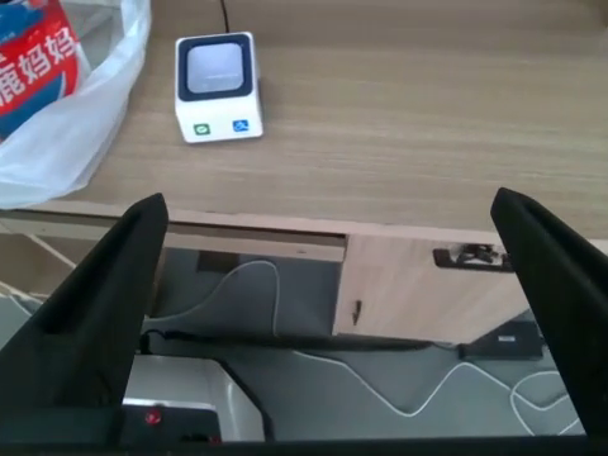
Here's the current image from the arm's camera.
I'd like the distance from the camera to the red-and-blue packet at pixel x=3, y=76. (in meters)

About 0.393 m from the camera.

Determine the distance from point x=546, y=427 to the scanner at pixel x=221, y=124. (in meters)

They're about 1.109 m apart.

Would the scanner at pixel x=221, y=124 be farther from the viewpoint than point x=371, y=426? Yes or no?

No.

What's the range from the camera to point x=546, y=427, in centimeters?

Approximately 104.5 cm.

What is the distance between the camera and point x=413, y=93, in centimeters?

50.3 cm or so.

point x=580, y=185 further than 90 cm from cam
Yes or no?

No.

